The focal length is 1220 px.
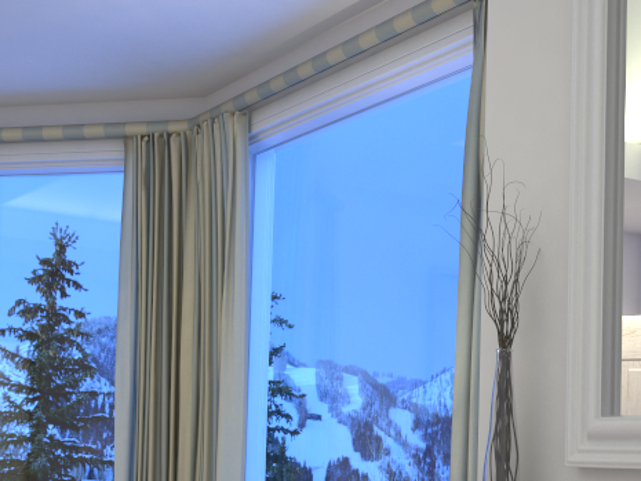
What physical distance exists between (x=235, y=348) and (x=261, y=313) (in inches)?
6.9

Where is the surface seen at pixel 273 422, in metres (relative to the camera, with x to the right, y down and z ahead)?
(-0.14, 0.56, 3.73)

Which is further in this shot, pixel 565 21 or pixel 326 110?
pixel 326 110

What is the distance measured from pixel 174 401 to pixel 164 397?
36 millimetres

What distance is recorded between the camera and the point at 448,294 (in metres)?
3.11

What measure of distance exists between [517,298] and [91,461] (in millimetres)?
2383

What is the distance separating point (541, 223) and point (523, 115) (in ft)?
0.69

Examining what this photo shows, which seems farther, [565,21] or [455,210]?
[455,210]

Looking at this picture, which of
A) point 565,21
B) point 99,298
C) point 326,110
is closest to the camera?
point 565,21

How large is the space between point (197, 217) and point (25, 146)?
74 centimetres

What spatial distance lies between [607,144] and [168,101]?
7.95 ft

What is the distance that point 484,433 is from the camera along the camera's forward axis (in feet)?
7.30

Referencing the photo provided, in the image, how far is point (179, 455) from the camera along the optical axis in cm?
390

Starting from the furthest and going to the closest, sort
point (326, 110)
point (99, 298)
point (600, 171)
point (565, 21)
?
1. point (99, 298)
2. point (326, 110)
3. point (565, 21)
4. point (600, 171)

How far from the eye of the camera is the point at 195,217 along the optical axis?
160 inches

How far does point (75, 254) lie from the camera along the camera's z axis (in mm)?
4276

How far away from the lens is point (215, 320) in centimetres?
387

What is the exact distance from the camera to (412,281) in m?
3.24

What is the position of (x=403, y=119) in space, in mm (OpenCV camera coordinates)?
(217, -319, 3369)

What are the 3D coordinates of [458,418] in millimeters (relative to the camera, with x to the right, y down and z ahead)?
(310, 401, 2763)

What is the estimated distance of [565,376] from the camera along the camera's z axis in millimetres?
2079

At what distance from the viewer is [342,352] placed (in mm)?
3469
